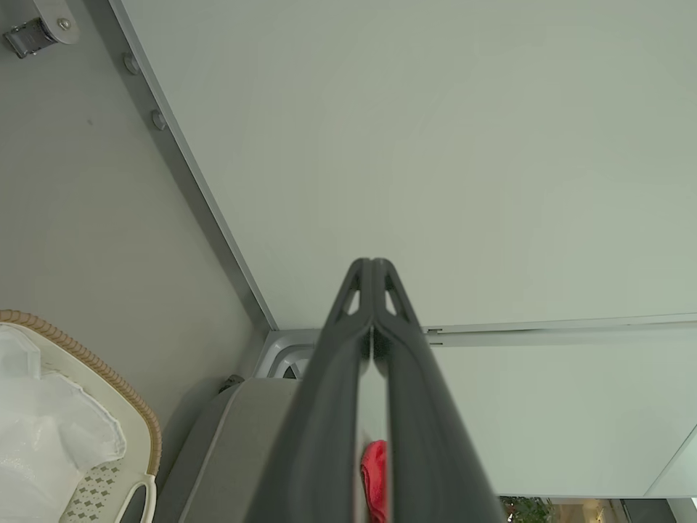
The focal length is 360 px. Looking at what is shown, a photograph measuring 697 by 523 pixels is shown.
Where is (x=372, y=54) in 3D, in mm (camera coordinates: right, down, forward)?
(39, -325, 558)

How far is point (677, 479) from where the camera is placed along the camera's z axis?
0.976 metres

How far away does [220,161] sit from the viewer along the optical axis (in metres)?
0.690

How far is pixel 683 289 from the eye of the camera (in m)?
0.663

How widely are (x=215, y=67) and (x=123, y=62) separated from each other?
0.692ft

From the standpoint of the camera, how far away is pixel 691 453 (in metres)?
0.903

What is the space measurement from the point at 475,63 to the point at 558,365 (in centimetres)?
69.1

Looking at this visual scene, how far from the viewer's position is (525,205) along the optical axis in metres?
0.643

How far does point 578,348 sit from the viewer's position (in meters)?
0.779

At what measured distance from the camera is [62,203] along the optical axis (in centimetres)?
52.4

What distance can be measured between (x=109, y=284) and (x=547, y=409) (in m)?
1.045

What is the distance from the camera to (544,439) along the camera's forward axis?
96.9cm

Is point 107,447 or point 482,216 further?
point 482,216

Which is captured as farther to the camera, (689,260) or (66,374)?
(689,260)

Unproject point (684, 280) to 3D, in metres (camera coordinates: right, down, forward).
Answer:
(0.670, 0.036, 0.653)

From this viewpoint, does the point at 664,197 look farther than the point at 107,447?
Yes

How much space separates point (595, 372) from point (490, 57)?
74.5 cm

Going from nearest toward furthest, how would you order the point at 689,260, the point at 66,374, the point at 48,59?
the point at 66,374 < the point at 48,59 < the point at 689,260

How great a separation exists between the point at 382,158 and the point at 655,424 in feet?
3.342

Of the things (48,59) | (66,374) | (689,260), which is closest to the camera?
(66,374)

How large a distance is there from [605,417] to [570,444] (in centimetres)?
15.1

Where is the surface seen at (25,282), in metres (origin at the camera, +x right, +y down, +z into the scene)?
(-0.424, 0.027, 0.458)

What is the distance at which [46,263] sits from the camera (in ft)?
1.607
